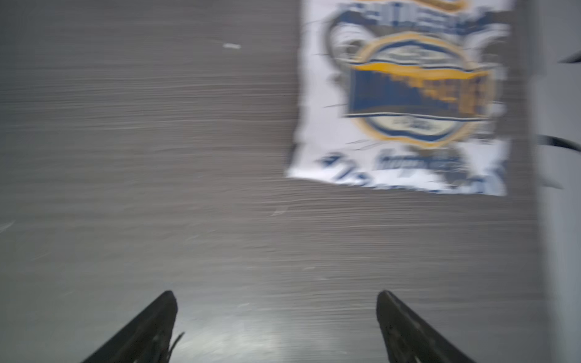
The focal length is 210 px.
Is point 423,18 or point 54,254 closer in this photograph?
point 54,254

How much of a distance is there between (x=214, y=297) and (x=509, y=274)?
0.354m

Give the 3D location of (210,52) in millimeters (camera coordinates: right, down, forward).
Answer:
(-106, -158, 266)

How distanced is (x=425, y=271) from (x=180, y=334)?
0.296 m

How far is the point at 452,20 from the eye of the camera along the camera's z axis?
0.290m

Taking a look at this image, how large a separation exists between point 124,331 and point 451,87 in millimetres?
374

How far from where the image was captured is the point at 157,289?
0.234 metres

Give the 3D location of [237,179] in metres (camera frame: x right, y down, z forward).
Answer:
(-0.067, -0.002, 0.252)

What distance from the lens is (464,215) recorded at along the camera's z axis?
26.7cm

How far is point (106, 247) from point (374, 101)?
1.182 feet

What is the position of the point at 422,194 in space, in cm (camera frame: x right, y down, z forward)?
(16.4, 1.6, 26.7)

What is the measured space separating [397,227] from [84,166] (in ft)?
1.283

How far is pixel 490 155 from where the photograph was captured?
0.872 feet

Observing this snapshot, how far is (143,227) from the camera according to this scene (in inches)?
9.41

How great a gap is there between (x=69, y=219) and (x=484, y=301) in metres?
0.505

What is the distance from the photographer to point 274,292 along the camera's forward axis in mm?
242

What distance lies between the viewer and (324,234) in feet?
0.829

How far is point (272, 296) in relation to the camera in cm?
24.1

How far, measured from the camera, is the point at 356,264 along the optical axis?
0.251 metres

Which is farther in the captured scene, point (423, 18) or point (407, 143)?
point (423, 18)
